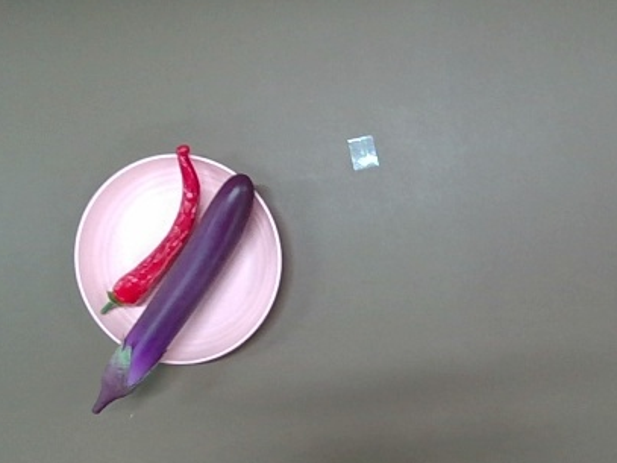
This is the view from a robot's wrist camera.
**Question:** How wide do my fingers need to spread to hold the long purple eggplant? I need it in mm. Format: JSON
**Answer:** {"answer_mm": 35}

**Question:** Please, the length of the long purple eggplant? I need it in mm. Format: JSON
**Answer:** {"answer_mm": 241}

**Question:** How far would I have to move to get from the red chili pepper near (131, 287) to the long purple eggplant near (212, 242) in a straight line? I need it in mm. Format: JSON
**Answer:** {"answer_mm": 97}

